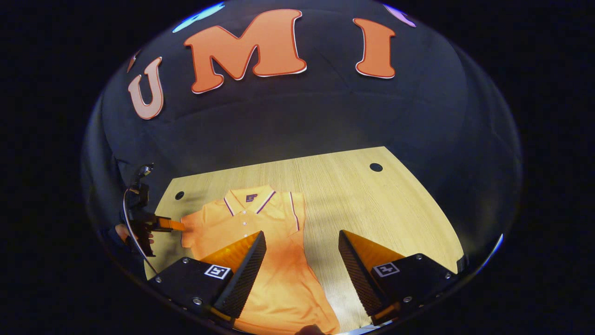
How far is point <294, 150> beyond point <377, 180> as seen from the camera? Use millimetres. A rough figure will do.
113 mm
Need depth of point <359, 110> from the camera. Use millimetres. A rough figure will do.
447 mm
Is point <291, 191> nearer the camera than point <408, 221> is? Return a boolean.
false
distance from camera to point <397, 81>? Use millimetres. A rough figure will do.
337 mm
